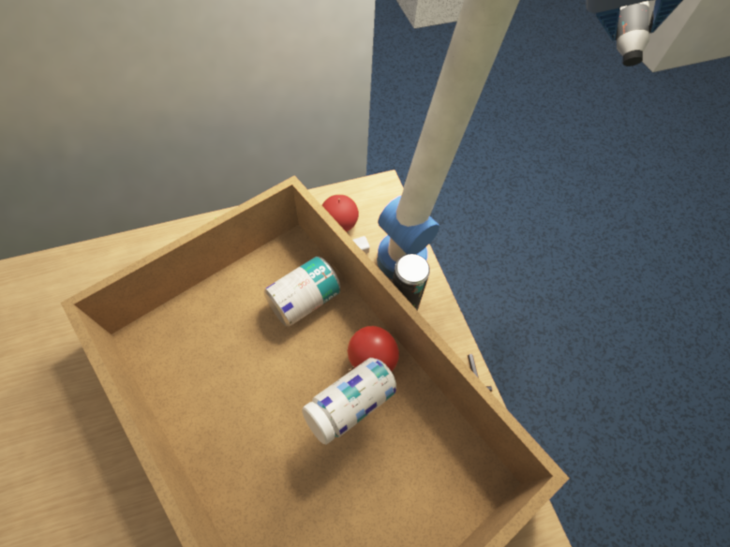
- Distance from camera to the bottle located at <633, 33>: does it exceed 40 in?
= no
- Looking at this photo, is the jar located at <350, 400> farther from the camera than the can located at <303, 290>?
= no
- Find the distance between pixel <717, 250> and the camera. In inches, please. A rough figure will do. Number only.
= 72
- Pixel <171, 509> closer than pixel <171, 295>?
= yes
- Pixel <154, 520> closer than pixel <117, 344>?
= yes
- Camera-to-pixel <280, 292> range in inches? A rough figure will do. Number only.
= 28
- Find the depth of pixel <440, 202>. In inches, please. A rough figure will do. Number only.
= 75
